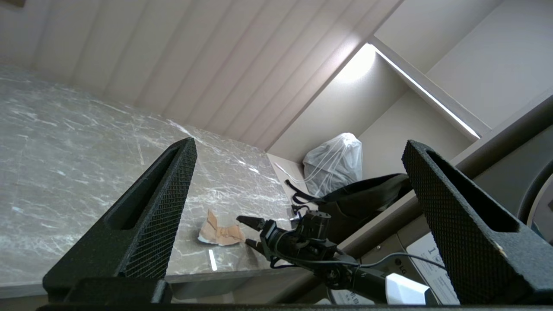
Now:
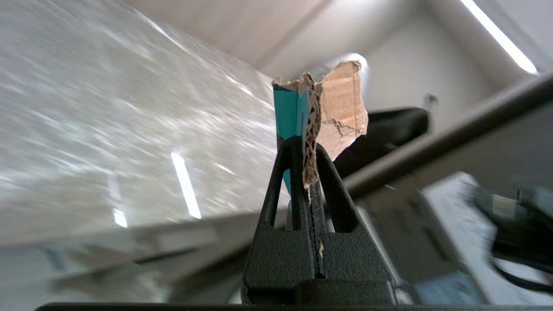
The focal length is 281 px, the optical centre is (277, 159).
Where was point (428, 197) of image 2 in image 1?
[411, 254]
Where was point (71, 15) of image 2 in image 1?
[124, 131]
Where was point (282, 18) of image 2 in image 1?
[281, 111]
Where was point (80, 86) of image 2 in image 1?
[123, 177]
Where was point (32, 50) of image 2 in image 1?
[97, 157]
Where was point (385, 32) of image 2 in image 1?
[377, 110]
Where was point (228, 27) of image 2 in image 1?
[238, 123]
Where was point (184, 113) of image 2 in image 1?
[198, 192]
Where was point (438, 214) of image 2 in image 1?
[420, 269]
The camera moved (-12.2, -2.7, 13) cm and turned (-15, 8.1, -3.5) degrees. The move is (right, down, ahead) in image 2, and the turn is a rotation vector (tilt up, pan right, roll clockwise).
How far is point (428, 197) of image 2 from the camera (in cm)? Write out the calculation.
Match in image 1: (411, 254)
Lens distortion: small
Corrected for the turn = (411, 254) rotated by (15, -8.1, 3.5) degrees = (356, 180)
Disparity in x = 356 - 428 = -72 px
Pixels from centre = 356 - 277 = 79 px
Depth = (focal length × move right - pixels from centre × move ahead) / disparity = (281 × (-12.2) - 79 × 13) / (-72) = (-3428.2 - 1027) / (-72) = -4455.2 / (-72) = 61.9 cm
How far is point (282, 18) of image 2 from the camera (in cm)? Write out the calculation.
Match in image 1: (281, 111)
Lens distortion: small
Corrected for the turn = (281, 111) rotated by (15, -8.1, 3.5) degrees = (245, 28)
Disparity in x = 245 - 282 = -37 px
Pixels from centre = 245 - 277 = -32 px
Depth = (focal length × move right - pixels from centre × move ahead) / disparity = (281 × (-12.2) - (-32) × 13) / (-37) = (-3428.2 - (-416)) / (-37) = -3012.2 / (-37) = 81.4 cm
